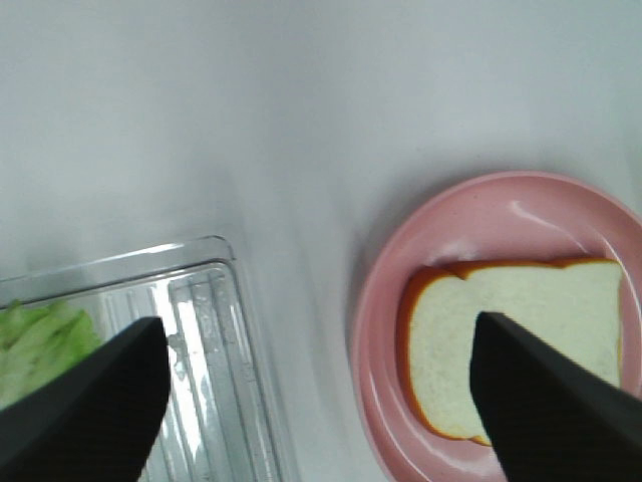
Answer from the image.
### The plate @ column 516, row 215 is to the right of the end effector, true?
(1) No (2) Yes
2

